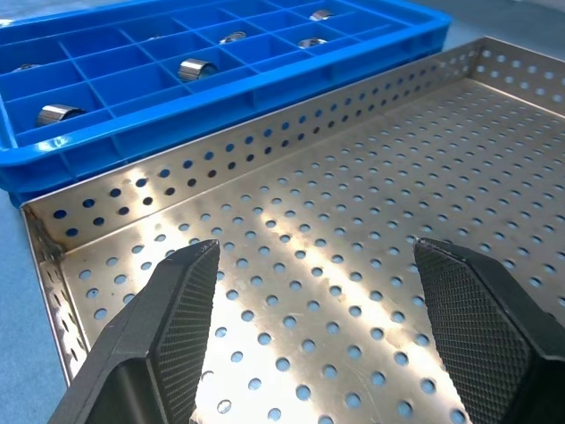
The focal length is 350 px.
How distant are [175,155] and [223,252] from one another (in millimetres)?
68

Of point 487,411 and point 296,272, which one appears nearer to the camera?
point 487,411

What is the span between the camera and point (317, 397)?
0.16m

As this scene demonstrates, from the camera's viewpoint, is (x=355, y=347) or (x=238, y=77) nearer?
(x=355, y=347)

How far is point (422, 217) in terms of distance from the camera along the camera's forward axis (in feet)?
0.79

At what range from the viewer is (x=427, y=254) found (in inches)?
3.79

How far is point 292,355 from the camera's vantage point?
17.5 cm

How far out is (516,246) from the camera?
22.3cm

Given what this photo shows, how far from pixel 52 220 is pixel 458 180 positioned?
0.27m

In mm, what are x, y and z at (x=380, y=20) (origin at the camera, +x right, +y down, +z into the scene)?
(107, -210, 384)

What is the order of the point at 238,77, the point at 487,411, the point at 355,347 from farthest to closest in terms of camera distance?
1. the point at 238,77
2. the point at 355,347
3. the point at 487,411

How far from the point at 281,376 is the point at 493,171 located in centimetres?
22.4

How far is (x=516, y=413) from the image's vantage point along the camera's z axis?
0.06 meters

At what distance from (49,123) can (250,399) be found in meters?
0.23

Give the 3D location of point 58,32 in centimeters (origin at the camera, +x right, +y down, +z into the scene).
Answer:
(-21.8, -17.4, 33.7)

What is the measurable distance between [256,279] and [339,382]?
7.0 centimetres

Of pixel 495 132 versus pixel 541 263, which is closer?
pixel 541 263

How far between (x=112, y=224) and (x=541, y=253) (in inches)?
10.60

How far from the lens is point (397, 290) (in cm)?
20.0

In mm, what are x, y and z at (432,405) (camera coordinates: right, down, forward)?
(67, 87, 158)

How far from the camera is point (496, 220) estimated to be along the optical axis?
239 mm

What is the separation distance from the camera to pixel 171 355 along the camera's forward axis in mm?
65

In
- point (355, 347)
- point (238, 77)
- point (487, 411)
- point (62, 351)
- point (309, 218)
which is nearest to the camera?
point (487, 411)
